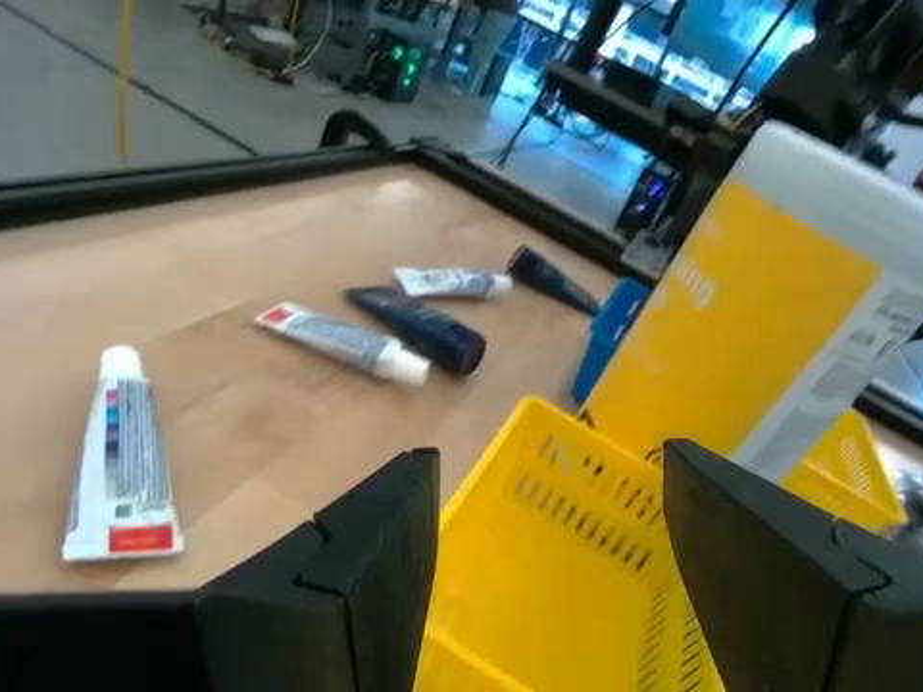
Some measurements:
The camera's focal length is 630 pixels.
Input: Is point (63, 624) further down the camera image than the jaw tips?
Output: Yes.
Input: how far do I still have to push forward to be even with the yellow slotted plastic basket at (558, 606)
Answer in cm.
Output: 13 centimeters.
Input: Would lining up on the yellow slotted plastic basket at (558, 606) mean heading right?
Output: Yes.
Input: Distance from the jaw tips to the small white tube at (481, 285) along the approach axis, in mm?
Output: 394 millimeters.
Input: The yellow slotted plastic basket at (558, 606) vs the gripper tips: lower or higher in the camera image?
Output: Lower.
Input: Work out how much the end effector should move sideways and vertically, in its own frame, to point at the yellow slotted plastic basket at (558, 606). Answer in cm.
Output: Right by 2 centimeters, down by 15 centimeters.
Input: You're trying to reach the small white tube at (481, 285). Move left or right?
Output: Left.
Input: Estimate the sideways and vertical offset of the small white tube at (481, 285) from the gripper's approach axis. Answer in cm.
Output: Left by 2 centimeters, down by 6 centimeters.
